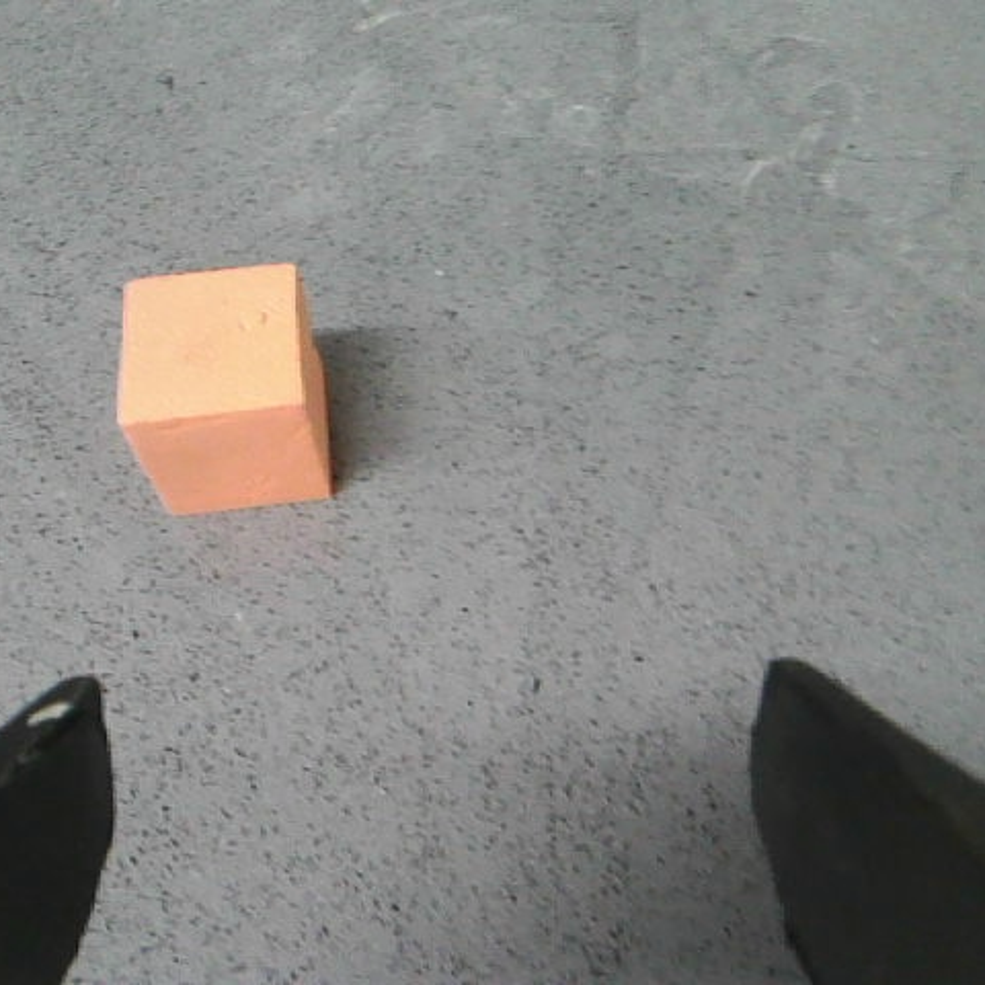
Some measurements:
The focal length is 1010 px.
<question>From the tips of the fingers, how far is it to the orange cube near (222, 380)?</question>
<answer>About 23.1cm from the orange cube near (222, 380).</answer>
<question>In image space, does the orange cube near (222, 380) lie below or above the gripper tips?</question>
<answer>The orange cube near (222, 380) appears above the gripper tips in the photo.</answer>
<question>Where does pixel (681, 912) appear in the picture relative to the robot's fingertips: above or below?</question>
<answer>Pixel (681, 912) appears below the robot's fingertips in the picture.</answer>
